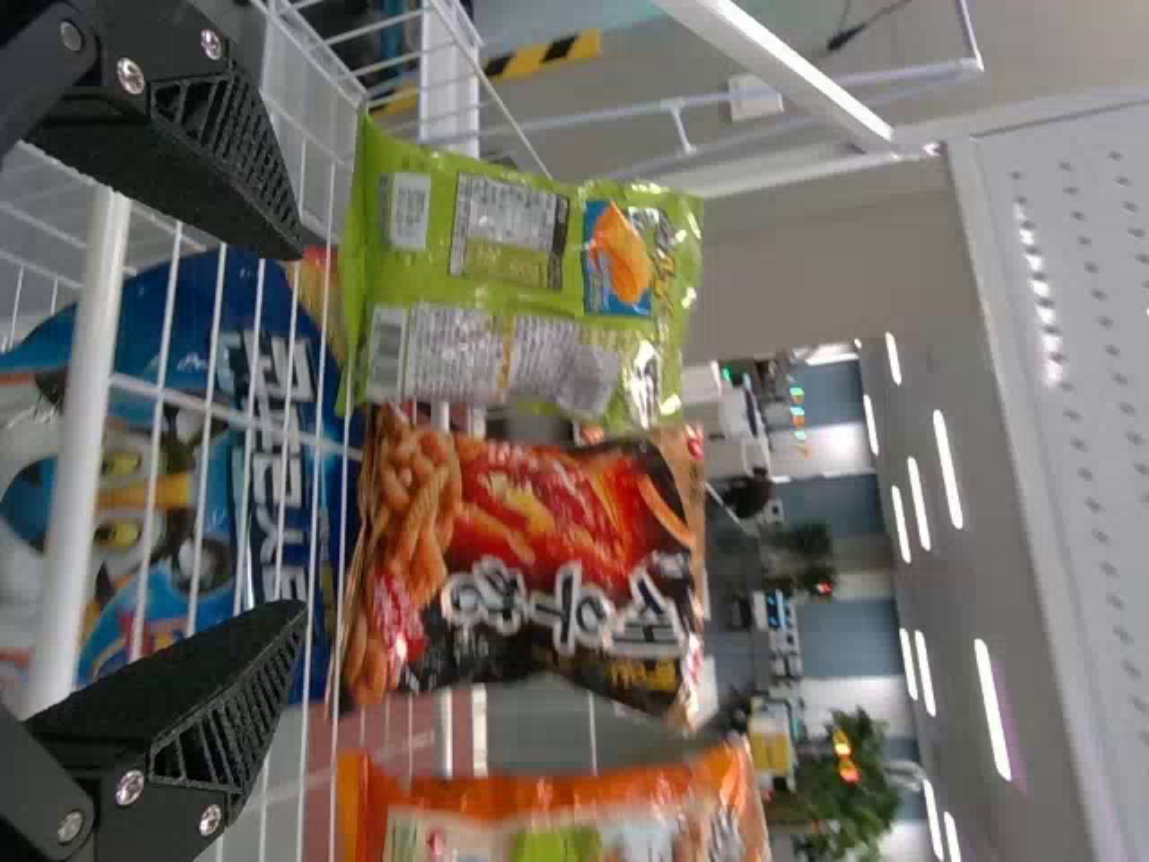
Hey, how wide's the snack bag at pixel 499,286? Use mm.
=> About 130 millimetres.
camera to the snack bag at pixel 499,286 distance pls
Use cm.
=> 39.4 centimetres.
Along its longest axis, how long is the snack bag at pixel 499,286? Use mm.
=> It's 206 millimetres long.
